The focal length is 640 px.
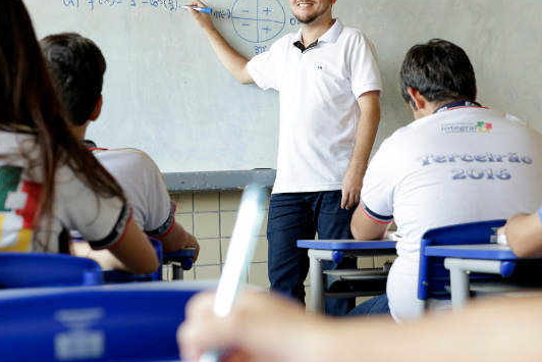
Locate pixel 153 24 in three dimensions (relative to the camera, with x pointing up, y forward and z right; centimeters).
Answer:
(84, 348, -64)

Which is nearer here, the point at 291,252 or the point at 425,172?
the point at 425,172

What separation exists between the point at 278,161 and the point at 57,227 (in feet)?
6.70

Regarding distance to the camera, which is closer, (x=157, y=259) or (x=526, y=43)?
(x=157, y=259)

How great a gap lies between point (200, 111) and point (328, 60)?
0.78 m

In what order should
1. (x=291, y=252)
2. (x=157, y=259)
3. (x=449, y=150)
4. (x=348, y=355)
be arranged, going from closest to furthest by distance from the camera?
1. (x=348, y=355)
2. (x=157, y=259)
3. (x=449, y=150)
4. (x=291, y=252)

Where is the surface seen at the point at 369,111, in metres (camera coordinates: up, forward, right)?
(0.34, 3.13, 0.48)

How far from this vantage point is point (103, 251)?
1.60m

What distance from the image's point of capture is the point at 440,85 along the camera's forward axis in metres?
2.26

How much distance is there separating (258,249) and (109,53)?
1342mm

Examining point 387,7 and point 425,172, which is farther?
point 387,7

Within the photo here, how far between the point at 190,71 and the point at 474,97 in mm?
1713

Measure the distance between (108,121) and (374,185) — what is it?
1.78 metres

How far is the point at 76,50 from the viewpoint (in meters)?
1.88

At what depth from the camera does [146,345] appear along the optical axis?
447 mm

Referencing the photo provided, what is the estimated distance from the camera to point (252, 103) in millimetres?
3589

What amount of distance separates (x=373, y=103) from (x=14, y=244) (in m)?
2.20

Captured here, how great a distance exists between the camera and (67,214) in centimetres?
132

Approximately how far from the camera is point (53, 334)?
0.42m

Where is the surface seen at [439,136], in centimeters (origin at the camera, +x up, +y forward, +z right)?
(14, 203, 53)

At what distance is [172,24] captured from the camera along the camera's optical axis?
3.50 metres

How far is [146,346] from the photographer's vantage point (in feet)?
1.47

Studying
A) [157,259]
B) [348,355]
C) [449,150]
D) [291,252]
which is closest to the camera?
[348,355]
